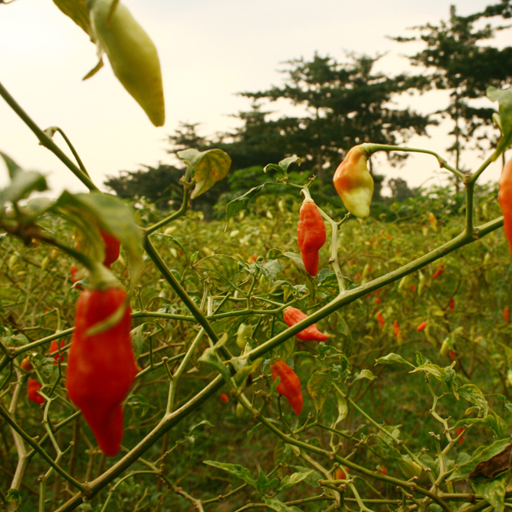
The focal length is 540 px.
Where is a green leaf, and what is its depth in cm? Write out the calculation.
Pixel: (104, 219)
Edge pixels: (62, 192), (142, 257)
Size in the image = sqrt((142 - 62)^2 + (257 - 192)^2) = 103 px
True size ≈ 2.9 cm
Distance = focal length * true size / size in the image = 540 * 2.9 / 103 = 15.2 cm
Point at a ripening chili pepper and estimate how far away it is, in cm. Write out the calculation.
Pixel: (101, 364)
Edge pixels: (101, 290), (105, 454)
Size in the image = sqrt((105 - 101)^2 + (454 - 290)^2) = 164 px
True size ≈ 5.1 cm
Distance = focal length * true size / size in the image = 540 * 5.1 / 164 = 16.8 cm
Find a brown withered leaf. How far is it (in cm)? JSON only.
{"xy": [495, 463], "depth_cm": 27.4}
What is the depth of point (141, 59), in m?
0.203
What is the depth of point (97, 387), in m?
0.169
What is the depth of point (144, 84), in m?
0.210
